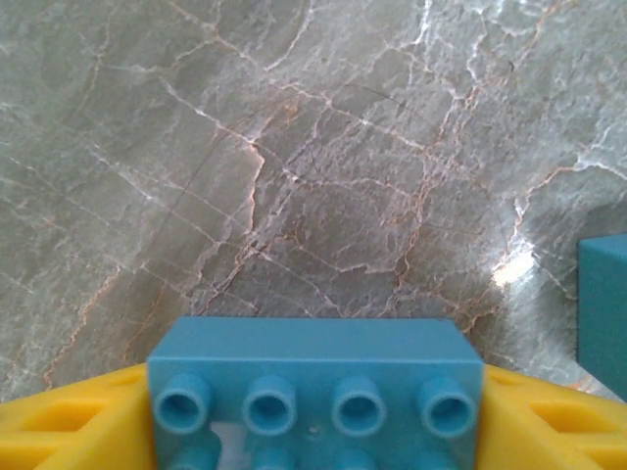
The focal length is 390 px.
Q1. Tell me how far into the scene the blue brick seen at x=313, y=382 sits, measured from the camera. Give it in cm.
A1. I'd say 7.1cm.

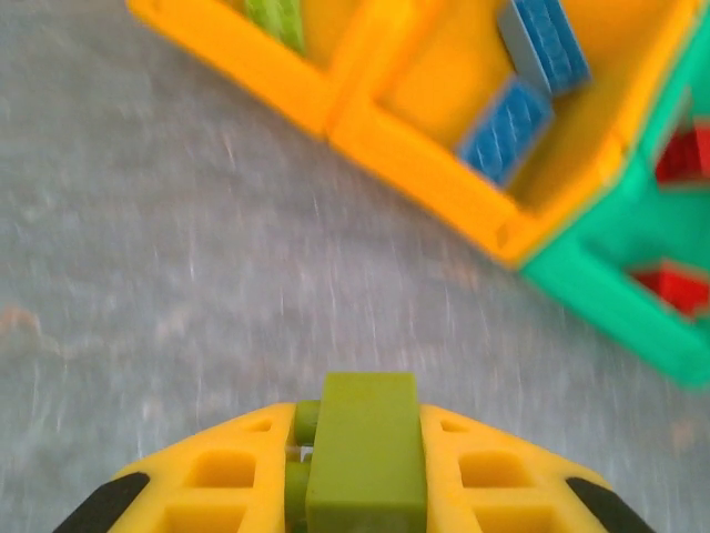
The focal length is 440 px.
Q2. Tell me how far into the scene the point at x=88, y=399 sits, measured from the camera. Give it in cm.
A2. I'd say 21.8cm.

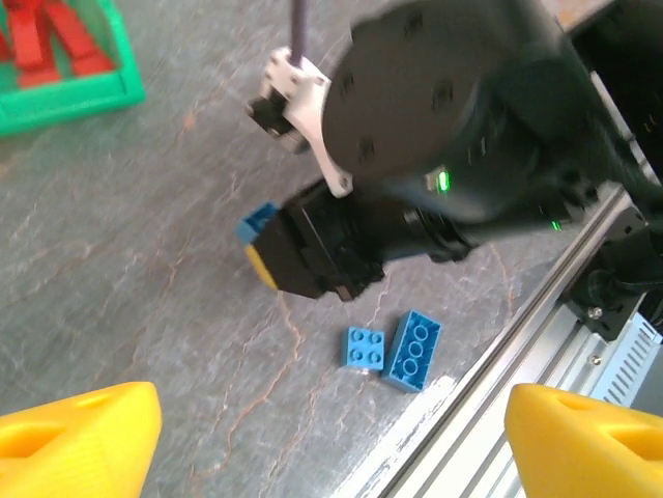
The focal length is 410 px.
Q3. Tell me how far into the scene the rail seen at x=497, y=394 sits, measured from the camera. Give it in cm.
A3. I'd say 37.4cm.

